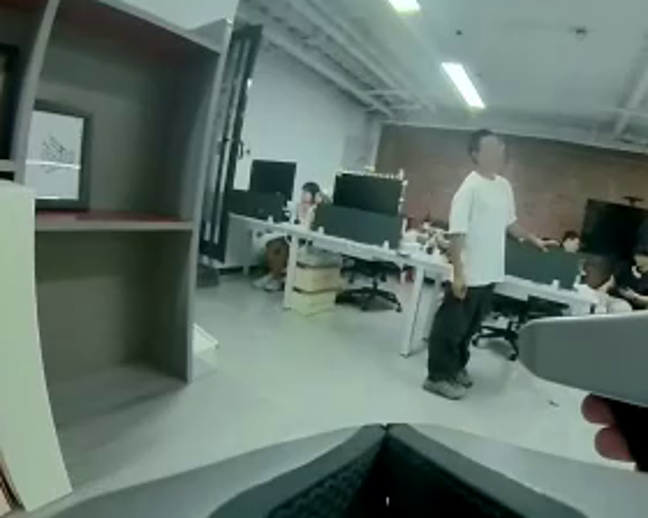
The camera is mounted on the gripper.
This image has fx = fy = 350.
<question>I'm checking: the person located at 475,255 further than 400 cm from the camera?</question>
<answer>no</answer>
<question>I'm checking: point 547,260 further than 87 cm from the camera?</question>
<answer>yes</answer>
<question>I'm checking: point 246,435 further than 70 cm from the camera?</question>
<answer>no</answer>
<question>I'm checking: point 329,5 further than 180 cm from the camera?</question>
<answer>yes</answer>
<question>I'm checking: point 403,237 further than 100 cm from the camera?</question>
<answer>yes</answer>
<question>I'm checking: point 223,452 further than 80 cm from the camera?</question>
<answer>no</answer>
